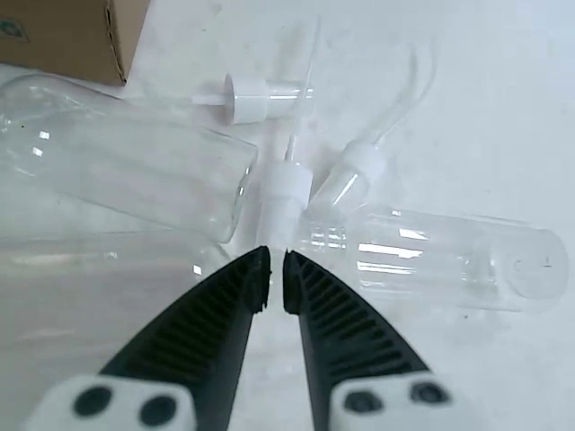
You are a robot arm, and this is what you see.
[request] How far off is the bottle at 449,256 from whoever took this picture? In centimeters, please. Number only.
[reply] 21.5
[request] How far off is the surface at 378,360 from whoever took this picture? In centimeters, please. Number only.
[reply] 8.8
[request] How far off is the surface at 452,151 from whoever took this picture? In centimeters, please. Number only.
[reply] 24.7
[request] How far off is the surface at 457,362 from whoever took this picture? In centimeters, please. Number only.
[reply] 19.4
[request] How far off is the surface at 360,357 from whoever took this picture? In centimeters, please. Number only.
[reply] 9.0
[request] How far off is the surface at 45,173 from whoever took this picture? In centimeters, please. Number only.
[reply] 17.3
